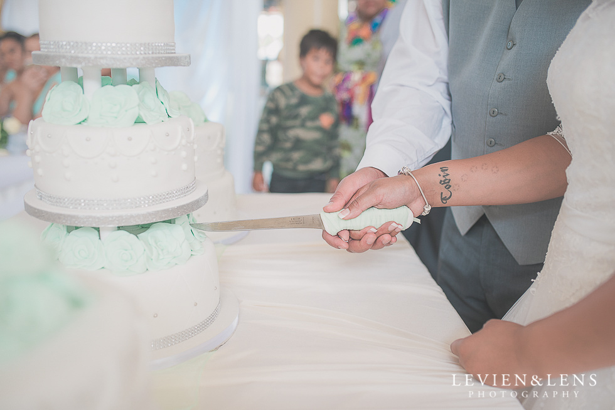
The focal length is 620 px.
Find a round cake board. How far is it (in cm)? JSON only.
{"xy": [115, 214], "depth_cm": 83.9}
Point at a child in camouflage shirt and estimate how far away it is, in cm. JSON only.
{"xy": [301, 125], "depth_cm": 249.4}
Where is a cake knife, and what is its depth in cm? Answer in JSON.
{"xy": [316, 220], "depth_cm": 102.1}
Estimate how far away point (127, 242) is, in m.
0.861
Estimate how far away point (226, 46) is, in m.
3.267
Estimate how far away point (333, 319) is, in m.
0.958
